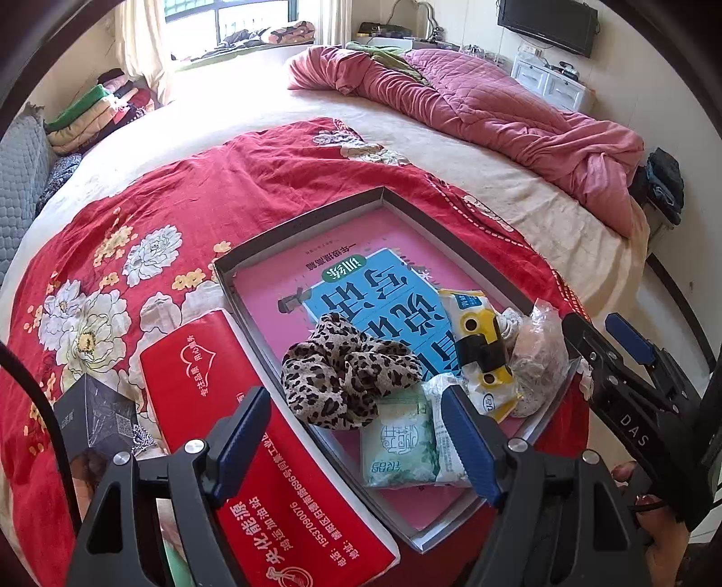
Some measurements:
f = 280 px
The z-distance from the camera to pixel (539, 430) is 17.1cm.
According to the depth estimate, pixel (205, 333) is 14.5cm from the camera.
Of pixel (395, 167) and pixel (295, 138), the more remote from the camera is pixel (295, 138).
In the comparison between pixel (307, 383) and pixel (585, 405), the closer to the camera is pixel (307, 383).
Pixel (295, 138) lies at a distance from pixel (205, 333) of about 48.7cm.
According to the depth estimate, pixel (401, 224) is 32.0cm from the camera.
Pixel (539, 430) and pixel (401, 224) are 26.5cm apart.
